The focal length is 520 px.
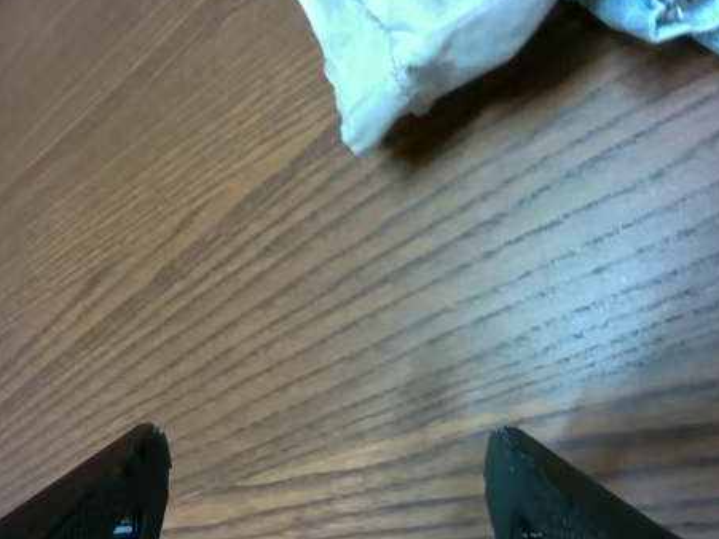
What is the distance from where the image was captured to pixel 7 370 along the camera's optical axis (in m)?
0.291

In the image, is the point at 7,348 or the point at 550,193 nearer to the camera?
the point at 550,193

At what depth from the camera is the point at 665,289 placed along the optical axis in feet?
0.478

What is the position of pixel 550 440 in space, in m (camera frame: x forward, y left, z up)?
(0.154, -0.055, -0.050)

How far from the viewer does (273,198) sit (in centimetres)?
21.4

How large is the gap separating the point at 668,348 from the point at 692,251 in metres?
0.027

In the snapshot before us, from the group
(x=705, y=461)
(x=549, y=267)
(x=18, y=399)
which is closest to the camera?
(x=705, y=461)

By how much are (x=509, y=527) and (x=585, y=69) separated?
0.136m

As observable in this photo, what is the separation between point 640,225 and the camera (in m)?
0.151

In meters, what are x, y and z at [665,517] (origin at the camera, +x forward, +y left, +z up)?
(0.139, -0.079, -0.064)

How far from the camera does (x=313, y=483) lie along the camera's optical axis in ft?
0.616

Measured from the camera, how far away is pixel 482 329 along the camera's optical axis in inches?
6.59

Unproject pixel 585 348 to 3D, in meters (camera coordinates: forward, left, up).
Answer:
(0.153, -0.065, -0.023)

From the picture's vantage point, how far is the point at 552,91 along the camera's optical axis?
166mm

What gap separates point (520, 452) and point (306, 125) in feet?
0.532

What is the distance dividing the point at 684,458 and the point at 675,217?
0.064 m

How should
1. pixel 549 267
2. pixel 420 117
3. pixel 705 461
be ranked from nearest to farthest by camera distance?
pixel 705 461 < pixel 549 267 < pixel 420 117

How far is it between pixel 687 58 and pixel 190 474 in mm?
230

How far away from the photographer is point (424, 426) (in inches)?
6.76

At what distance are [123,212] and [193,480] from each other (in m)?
0.137

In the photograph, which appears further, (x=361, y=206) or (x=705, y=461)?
(x=361, y=206)

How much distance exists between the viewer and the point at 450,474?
0.545 ft

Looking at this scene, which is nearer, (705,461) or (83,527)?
(83,527)
